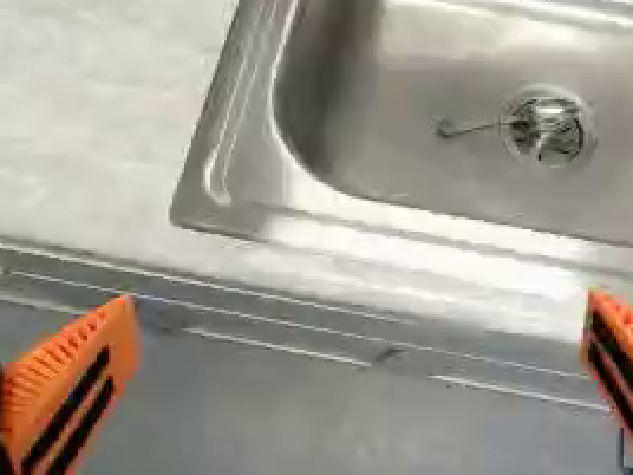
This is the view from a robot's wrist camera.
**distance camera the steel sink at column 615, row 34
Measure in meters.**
About 0.624 m

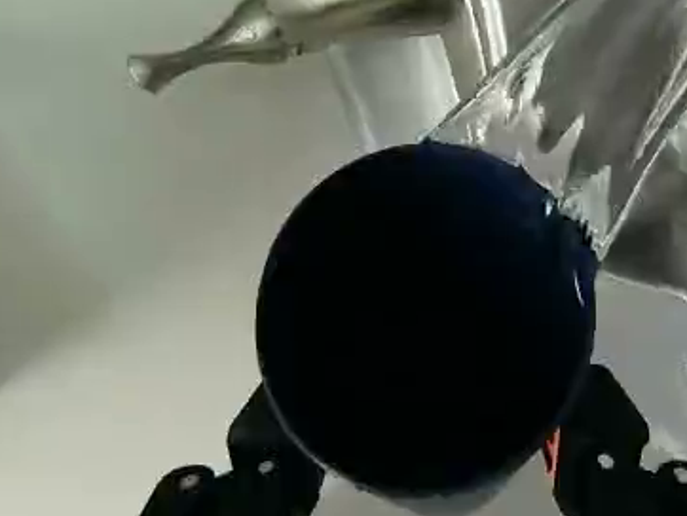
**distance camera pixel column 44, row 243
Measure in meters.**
About 0.436 m

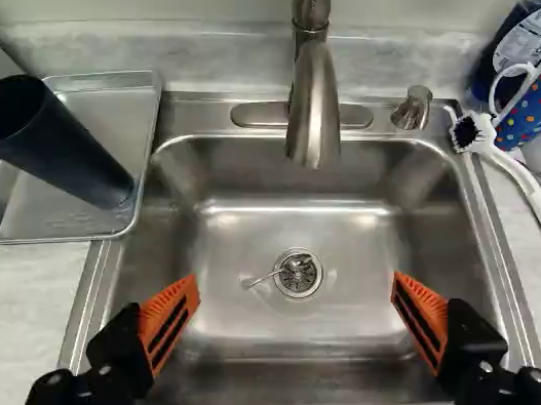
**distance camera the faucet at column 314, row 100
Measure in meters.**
About 0.209 m

